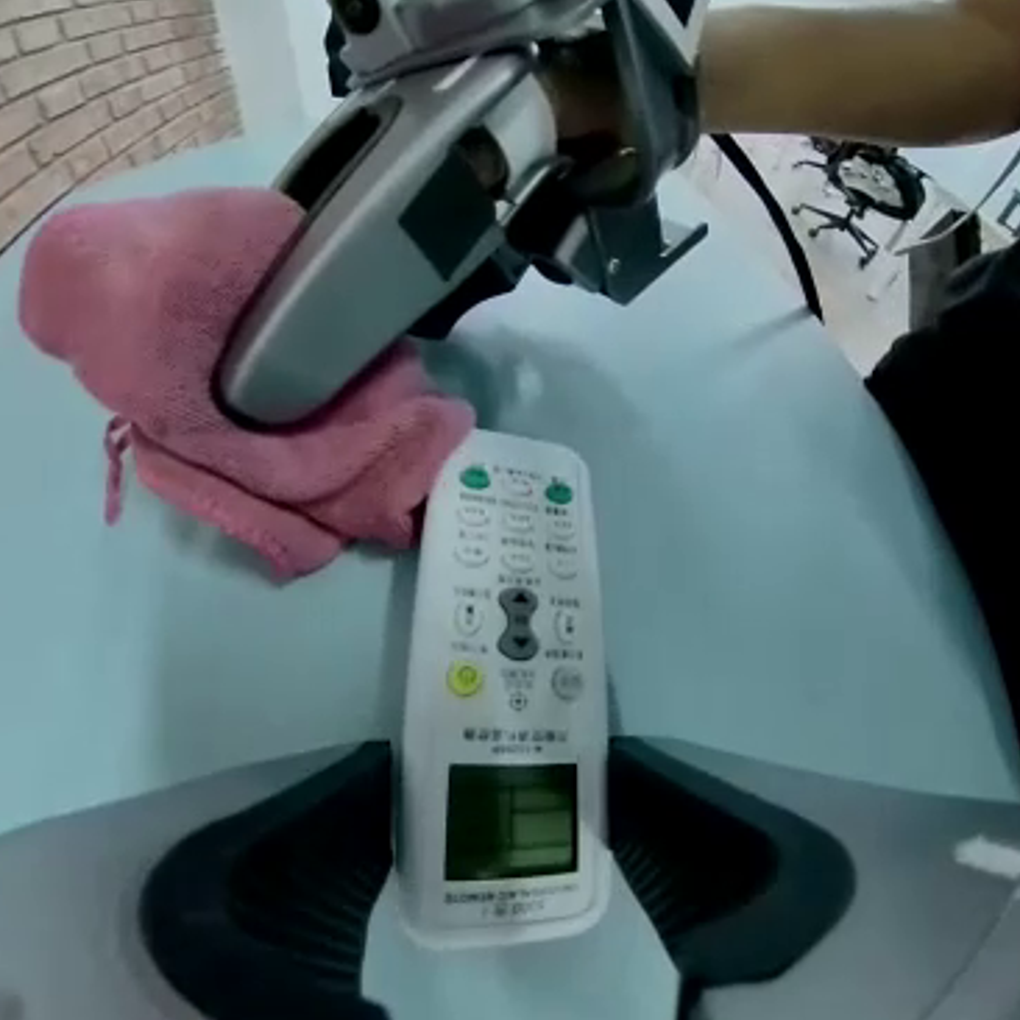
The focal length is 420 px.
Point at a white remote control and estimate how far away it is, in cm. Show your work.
Position in the image: (511, 673)
Edges: (405, 690), (606, 687)
Apparent size = √((606 - 405)² + (690 - 687)²) = 201 px
Real size ≈ 4.8 cm
Depth = focal length · real size / apparent size = 420 · 4.8 / 201 = 10.0 cm
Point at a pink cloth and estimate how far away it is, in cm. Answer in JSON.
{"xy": [154, 316], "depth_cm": 6.9}
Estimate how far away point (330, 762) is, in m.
0.073
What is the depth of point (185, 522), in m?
0.127
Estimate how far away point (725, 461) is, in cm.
15.1
